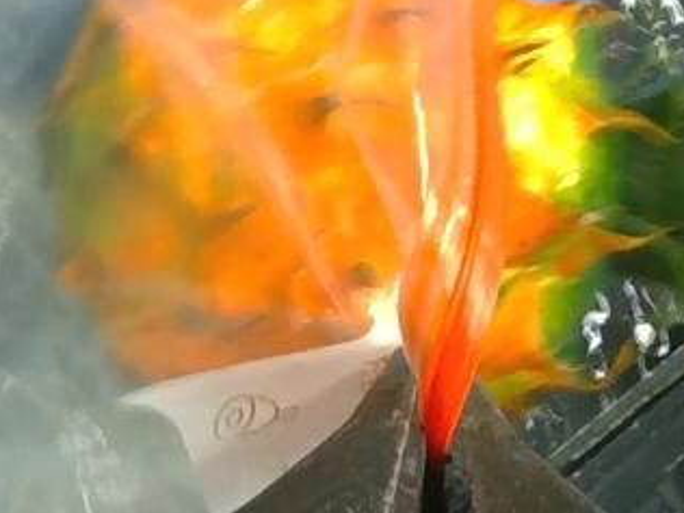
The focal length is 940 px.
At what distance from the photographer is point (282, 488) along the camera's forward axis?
0.295ft

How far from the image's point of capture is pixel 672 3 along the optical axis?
0.586 meters

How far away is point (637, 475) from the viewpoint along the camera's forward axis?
0.533 meters

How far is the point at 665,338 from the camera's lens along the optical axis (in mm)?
554

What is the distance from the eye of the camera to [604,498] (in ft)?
1.701

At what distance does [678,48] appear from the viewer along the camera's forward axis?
586 mm
